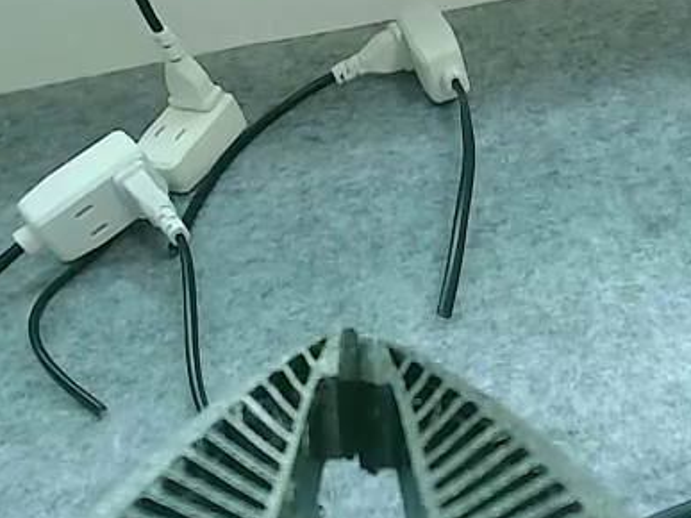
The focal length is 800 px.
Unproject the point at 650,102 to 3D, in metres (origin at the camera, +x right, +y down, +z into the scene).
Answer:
(0.131, -0.067, 0.332)

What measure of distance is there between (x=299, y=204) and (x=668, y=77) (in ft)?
0.569

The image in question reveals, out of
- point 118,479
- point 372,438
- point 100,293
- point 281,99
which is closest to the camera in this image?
point 372,438

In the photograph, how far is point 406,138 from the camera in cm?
35.1

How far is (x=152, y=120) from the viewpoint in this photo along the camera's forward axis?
0.405 meters

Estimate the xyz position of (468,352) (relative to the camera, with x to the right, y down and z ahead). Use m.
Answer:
(0.039, 0.030, 0.256)

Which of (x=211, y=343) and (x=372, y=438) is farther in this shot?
(x=211, y=343)

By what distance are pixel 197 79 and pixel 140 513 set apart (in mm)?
280

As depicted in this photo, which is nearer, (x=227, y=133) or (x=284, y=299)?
(x=284, y=299)

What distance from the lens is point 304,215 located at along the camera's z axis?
32.7cm

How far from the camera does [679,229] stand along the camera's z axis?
27.5 cm

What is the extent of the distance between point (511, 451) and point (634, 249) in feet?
0.633

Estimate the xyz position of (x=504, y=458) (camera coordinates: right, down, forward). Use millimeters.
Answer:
(19, 24, 98)

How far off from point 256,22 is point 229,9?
1.5 centimetres

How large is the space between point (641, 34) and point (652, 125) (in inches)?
3.04

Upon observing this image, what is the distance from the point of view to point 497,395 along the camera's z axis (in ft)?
0.792

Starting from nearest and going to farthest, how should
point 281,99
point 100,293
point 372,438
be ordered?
point 372,438
point 100,293
point 281,99

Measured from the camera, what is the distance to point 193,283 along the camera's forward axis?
296 mm

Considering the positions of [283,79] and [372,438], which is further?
[283,79]

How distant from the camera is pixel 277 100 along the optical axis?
1.295 feet

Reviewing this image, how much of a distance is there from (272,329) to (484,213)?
0.090 m

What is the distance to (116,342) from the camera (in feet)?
0.974

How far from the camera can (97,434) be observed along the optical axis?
0.268 meters
